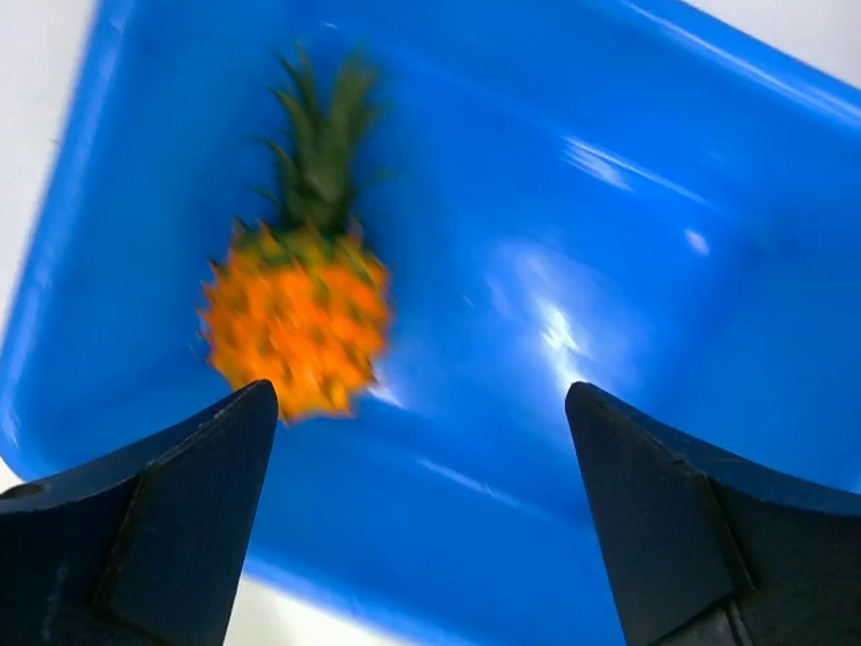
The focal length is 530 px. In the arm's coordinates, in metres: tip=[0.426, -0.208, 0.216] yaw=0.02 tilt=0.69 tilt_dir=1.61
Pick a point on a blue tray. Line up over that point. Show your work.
Blue tray: pixel (616, 209)
Where the gripper would land: (432, 304)
Gap right in the image ≈ 0.116 m
Gap up in the image ≈ 0.064 m
Image right, in the arm's axes = (cos(yaw), sin(yaw)) = (cos(0.02), sin(0.02)) = (1.000, 0.020)
Image up, in the arm's axes = (-sin(yaw), cos(yaw)) = (-0.020, 1.000)
Move = gap right × image right + gap up × image up = 0.116 × (1.000, 0.020) + 0.064 × (-0.020, 1.000) = (0.115, 0.066) m
New position = tip + move = (0.426, -0.208) + (0.115, 0.066) = (0.541, -0.142) m
Length of the move = √(0.115² + 0.066²) = 0.133 m
Lined up already (within 0.02 m)? 0.133 ≥ 0.02, so no
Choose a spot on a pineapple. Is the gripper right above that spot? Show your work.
Pineapple: pixel (297, 315)
Where the gripper would land: (432, 304)
Gap right in the image ≈ -0.063 m
Gap up in the image ≈ 0.006 m (measured parallel to the ground, though from here the point appears below the landing spot)
Image right, in the arm's axes = (cos(yaw), sin(yaw)) = (cos(0.02), sin(0.02)) = (1.000, 0.020)
Image up, in the arm's axes = (-sin(yaw), cos(yaw)) = (-0.020, 1.000)
Move = gap right × image right + gap up × image up = -0.063 × (1.000, 0.020) + 0.006 × (-0.020, 1.000) = (-0.063, 0.005) m
New position = tip + move = (0.426, -0.208) + (-0.063, 0.005) = (0.363, -0.203) m
Length of the move = √((-0.063)² + 0.005²) = 0.063 m
Lined up (within 0.02 m)? 0.063 ≥ 0.02, so no
